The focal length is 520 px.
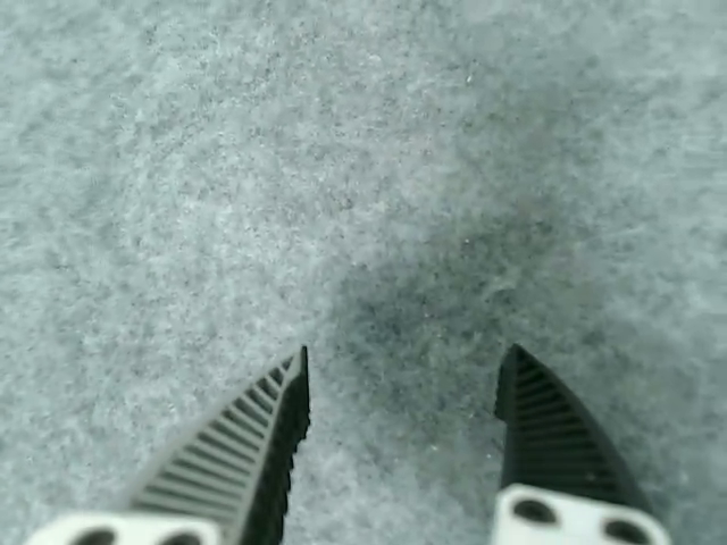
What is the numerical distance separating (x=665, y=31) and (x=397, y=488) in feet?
0.462

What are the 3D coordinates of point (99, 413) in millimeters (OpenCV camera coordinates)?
(-73, 42, 150)

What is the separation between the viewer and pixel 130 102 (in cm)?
14.9

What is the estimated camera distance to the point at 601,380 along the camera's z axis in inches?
5.41

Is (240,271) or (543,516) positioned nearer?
(543,516)

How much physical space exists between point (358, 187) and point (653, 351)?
0.089 m

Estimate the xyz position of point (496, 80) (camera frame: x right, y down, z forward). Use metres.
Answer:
(0.038, -0.050, 0.139)

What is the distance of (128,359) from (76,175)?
0.181ft

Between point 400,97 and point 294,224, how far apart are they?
0.045 m

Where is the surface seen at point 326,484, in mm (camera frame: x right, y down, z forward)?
(-7, 60, 145)

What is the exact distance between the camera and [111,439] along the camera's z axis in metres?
0.150

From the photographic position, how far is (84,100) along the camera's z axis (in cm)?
15.0

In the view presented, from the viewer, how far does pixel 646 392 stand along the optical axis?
137 millimetres

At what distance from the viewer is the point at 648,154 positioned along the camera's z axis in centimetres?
13.6

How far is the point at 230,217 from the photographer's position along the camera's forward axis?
14.6 cm

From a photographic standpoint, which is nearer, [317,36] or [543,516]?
[543,516]

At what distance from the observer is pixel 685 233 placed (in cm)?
13.5

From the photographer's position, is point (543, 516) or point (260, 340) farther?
point (260, 340)

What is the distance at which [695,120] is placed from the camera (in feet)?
0.440

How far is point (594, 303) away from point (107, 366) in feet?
0.449

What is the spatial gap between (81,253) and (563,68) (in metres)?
0.143
